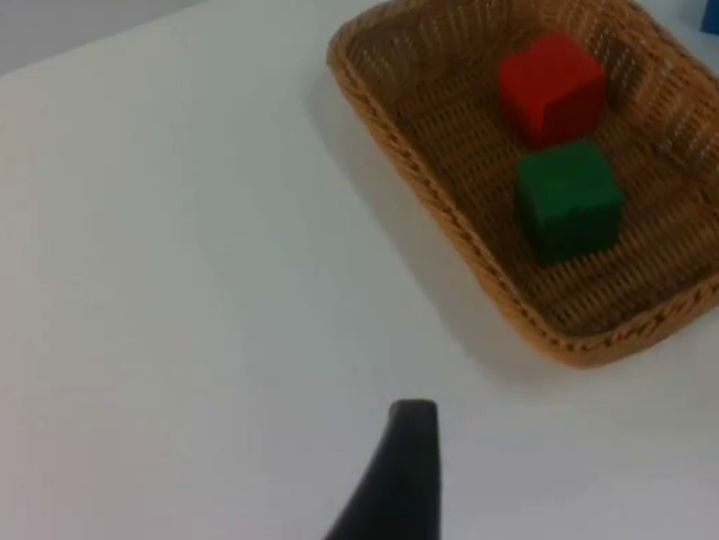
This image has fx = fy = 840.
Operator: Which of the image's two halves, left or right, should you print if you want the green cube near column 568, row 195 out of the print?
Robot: left
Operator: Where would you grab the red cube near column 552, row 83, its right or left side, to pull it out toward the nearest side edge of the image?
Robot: right
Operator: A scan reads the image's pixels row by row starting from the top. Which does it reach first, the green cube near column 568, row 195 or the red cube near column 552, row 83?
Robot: the red cube
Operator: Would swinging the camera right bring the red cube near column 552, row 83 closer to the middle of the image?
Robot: yes
